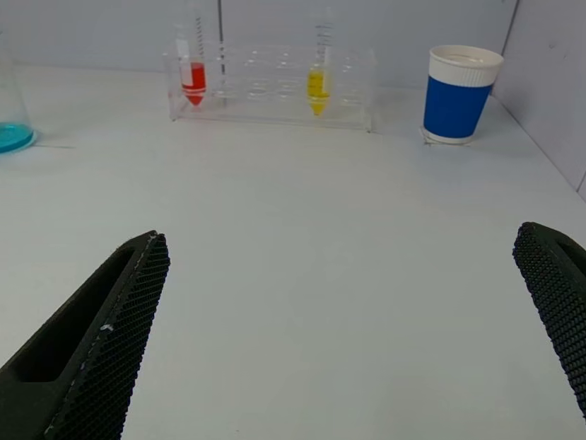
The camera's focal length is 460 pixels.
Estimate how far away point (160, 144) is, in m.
0.478
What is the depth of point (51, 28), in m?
0.646
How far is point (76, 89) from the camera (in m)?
0.602
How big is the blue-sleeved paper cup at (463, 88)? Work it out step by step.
Real span ≈ 11.0 cm
Endpoints: (458, 143), (467, 46)
Span in pixels = √((467 - 458)² + (143 - 46)²) = 97 px
